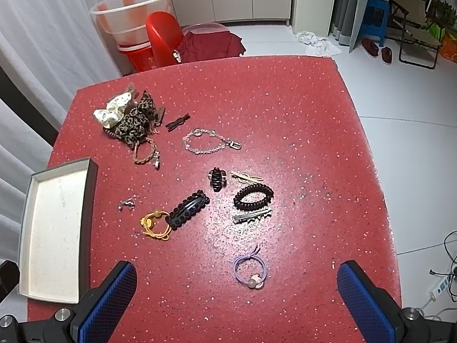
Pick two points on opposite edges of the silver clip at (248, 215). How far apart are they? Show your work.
Real size ≈ 6.5 cm
Opposite edges: (232, 220), (271, 210)
Apparent size = √((271 - 232)² + (220 - 210)²) = 40 px
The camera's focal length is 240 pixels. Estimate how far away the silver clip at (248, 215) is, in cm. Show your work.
Depth = focal length × real size / apparent size = 240 × 6.5 / 40 = 39.0 cm
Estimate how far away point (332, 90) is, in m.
0.49
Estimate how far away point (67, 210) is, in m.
0.42
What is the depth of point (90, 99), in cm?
55.7
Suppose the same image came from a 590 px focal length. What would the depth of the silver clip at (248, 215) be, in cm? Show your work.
Depth = focal length × real size / apparent size = 590 × 6.5 / 40 = 95.9 cm
